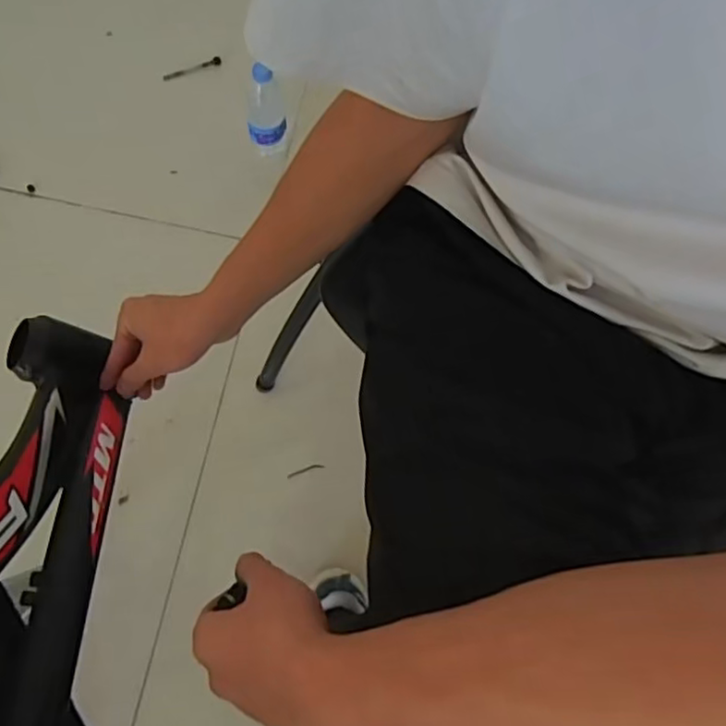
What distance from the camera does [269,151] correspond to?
1.05m

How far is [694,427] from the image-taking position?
16.31 inches

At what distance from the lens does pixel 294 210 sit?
43.4cm

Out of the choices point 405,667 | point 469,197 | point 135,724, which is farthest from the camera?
point 135,724

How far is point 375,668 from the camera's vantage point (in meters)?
0.30

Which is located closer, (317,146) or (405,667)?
(405,667)

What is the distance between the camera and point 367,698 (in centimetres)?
30.5

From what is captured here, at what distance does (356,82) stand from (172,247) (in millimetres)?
727

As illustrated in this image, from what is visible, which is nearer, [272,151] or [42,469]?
[42,469]

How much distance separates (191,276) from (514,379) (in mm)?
726

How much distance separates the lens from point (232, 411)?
95.3 centimetres

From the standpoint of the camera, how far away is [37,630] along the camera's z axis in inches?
18.30

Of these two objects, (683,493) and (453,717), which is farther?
(683,493)

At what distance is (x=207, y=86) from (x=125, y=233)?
1.149ft

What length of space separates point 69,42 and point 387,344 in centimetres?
101.3

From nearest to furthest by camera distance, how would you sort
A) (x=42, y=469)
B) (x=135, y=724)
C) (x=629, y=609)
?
(x=629, y=609)
(x=42, y=469)
(x=135, y=724)

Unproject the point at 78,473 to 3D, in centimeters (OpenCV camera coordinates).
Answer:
(-24.3, 9.2, 51.5)

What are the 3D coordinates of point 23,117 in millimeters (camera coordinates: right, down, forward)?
(-607, -439, 1004)

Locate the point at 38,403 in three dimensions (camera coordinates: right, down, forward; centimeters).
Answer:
(-27.5, 3.3, 50.3)

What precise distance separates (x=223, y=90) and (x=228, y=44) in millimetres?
84

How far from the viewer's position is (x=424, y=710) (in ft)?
0.97

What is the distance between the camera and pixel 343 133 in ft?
1.31

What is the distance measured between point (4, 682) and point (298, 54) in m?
0.47
